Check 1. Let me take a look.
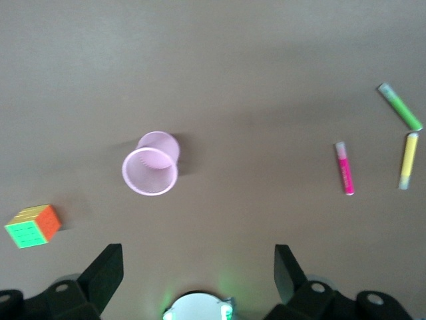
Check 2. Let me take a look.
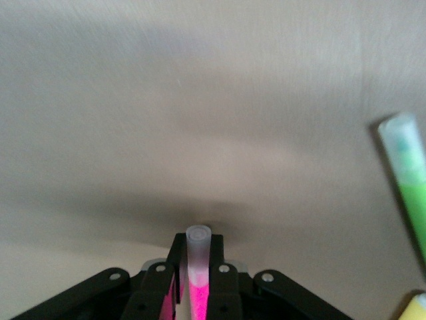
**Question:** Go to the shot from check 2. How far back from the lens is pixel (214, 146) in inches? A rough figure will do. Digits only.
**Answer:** 6

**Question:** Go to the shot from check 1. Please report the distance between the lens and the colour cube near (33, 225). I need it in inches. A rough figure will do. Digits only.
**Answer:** 20

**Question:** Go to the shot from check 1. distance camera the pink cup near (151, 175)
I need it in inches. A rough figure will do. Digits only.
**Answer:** 20

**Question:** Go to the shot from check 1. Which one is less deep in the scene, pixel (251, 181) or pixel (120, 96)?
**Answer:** pixel (120, 96)

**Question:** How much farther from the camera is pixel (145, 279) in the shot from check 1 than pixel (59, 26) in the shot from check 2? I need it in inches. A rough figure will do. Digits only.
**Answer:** 21

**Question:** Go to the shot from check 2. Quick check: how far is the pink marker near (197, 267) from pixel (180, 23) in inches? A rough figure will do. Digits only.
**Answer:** 5

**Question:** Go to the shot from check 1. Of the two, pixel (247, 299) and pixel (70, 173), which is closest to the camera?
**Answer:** pixel (70, 173)

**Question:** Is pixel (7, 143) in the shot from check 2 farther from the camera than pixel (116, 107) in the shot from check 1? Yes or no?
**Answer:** No

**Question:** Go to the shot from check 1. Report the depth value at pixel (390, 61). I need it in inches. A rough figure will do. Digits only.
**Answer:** 19

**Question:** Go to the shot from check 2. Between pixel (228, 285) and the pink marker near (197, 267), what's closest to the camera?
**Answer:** pixel (228, 285)

